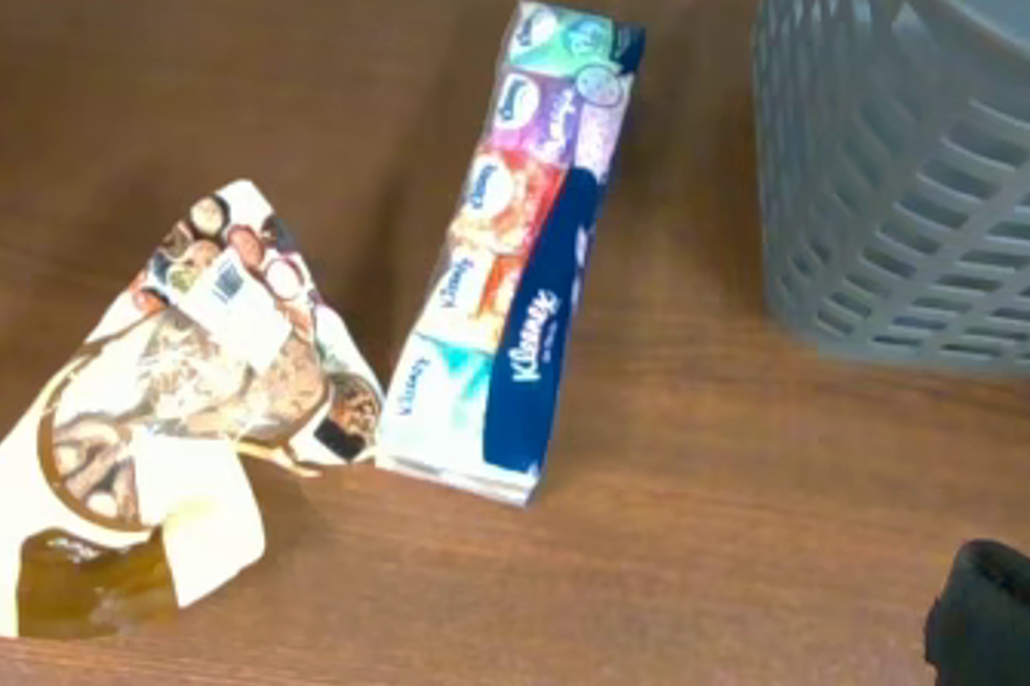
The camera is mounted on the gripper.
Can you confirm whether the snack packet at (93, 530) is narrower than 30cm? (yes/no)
Yes
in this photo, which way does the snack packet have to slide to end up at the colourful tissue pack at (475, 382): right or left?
Right
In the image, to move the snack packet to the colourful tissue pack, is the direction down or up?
Up
